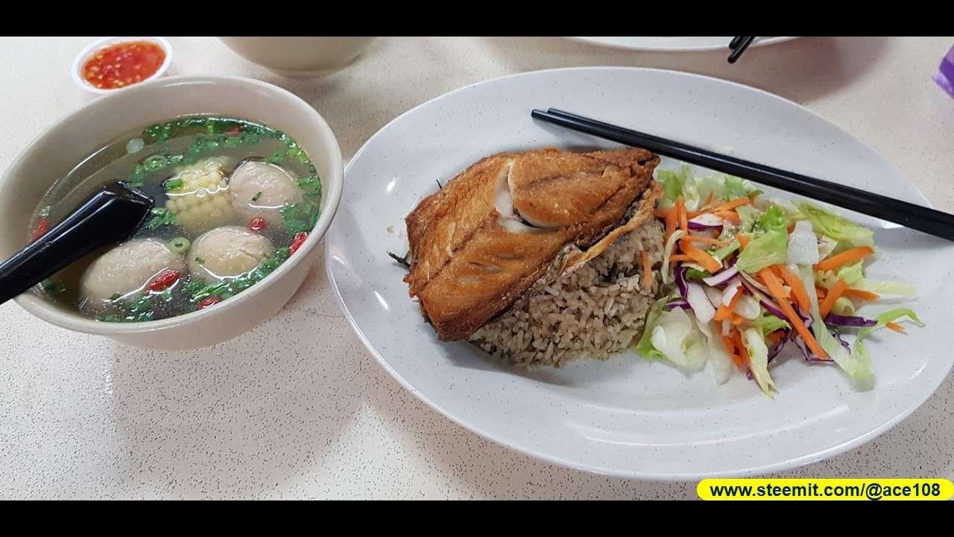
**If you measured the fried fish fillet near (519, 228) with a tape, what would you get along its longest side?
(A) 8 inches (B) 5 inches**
(B) 5 inches

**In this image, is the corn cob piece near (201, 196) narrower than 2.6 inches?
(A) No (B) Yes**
(B) Yes

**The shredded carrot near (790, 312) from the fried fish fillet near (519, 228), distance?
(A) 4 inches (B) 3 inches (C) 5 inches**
(C) 5 inches

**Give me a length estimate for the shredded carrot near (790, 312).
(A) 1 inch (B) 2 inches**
(B) 2 inches

